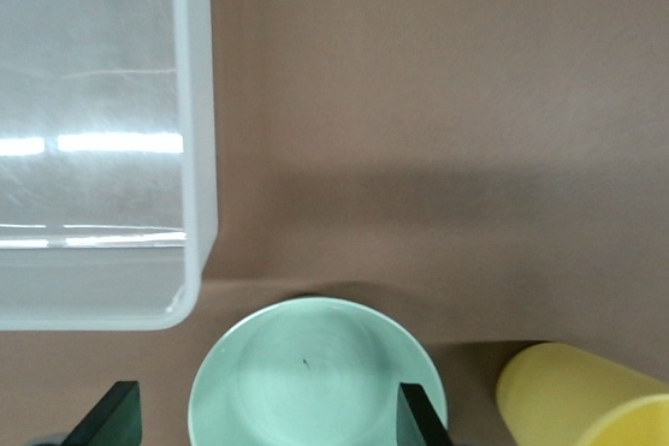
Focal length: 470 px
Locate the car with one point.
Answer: not in this picture
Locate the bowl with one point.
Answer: 312,400
